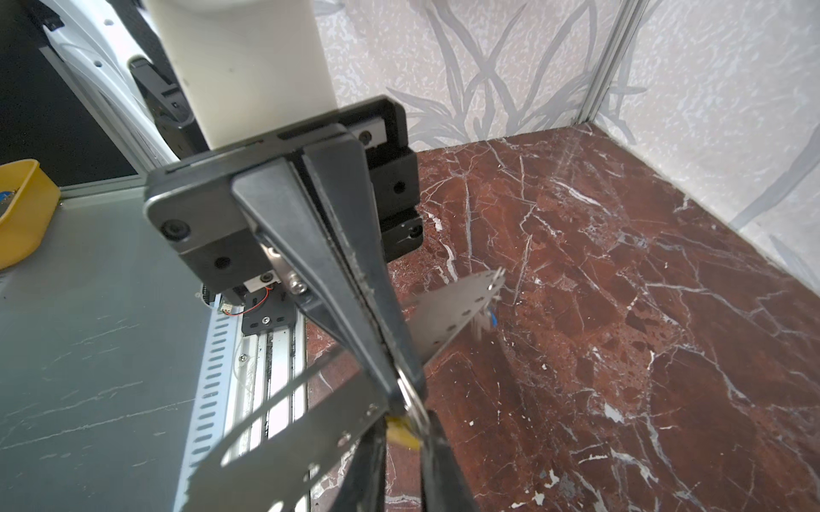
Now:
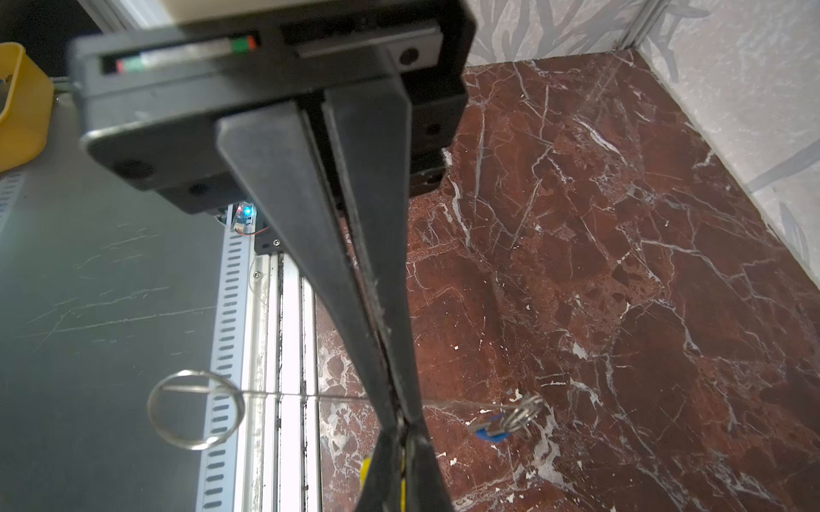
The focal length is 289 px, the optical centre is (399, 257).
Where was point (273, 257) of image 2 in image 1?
[262, 337]
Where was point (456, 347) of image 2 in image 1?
[471, 423]
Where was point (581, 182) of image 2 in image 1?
[570, 234]
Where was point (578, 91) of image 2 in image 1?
[550, 158]
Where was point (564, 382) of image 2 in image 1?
[605, 455]
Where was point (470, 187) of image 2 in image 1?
[463, 248]
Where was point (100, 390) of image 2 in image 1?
out of view
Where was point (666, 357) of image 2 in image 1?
[714, 411]
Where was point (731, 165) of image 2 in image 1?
[709, 207]
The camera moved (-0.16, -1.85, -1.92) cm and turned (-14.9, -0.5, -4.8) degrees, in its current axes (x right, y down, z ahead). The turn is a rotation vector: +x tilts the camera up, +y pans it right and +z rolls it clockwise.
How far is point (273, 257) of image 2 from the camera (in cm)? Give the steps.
Same point in image 1: (262, 337)
Lens distortion: small
With the camera's turn undone = (262, 337) rotated by (14.9, 0.5, 4.8) degrees = (266, 249)
Parallax in y = 249 − 257 = -8 px, too small to triangulate
Estimated depth ≈ 42.4 cm
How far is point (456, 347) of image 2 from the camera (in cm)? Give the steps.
Same point in image 1: (471, 423)
Lens distortion: small, but non-square pixels can throw off triangulation
Estimated depth ≈ 37.6 cm
